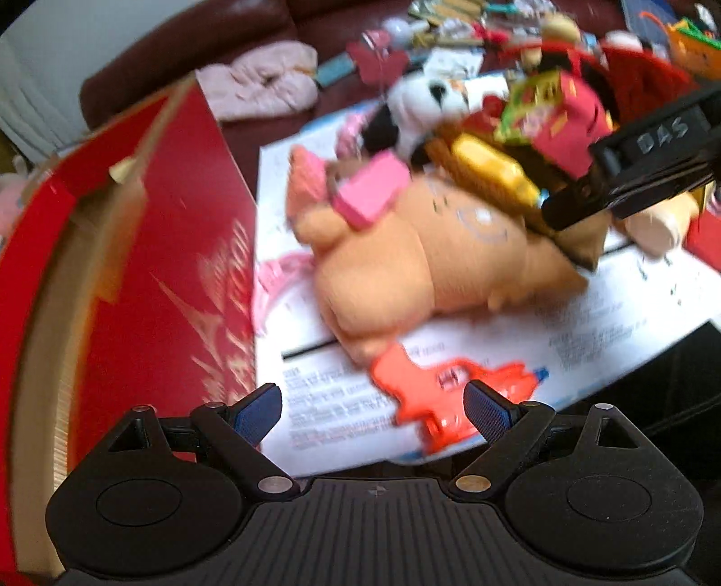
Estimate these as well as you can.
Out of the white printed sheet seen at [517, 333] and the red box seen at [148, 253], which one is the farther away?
white printed sheet
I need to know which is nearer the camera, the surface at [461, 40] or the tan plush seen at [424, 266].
tan plush seen at [424, 266]
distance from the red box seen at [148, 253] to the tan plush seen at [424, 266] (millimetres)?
182
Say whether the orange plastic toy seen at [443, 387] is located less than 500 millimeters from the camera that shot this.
yes
